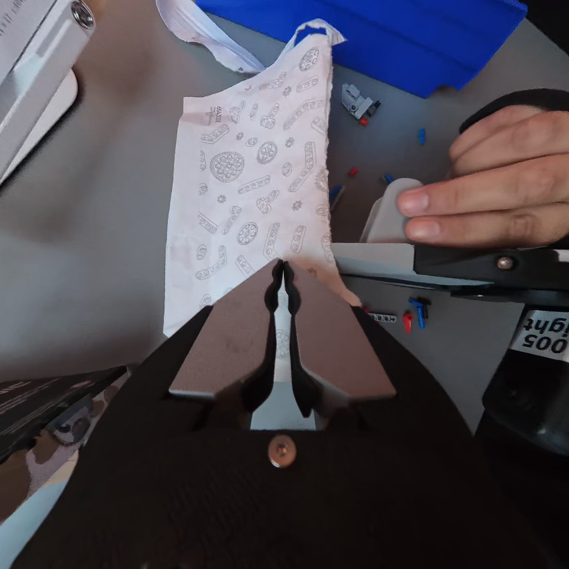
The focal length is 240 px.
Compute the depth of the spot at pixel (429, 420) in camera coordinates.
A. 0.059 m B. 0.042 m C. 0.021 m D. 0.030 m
A
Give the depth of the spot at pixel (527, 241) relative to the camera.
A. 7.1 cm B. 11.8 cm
B
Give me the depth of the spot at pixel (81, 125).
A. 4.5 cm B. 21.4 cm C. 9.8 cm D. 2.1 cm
B
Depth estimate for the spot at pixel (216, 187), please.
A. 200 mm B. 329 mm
A
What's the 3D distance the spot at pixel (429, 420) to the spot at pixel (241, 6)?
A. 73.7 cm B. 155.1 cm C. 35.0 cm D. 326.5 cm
C
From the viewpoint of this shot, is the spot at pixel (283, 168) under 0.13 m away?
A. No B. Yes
A
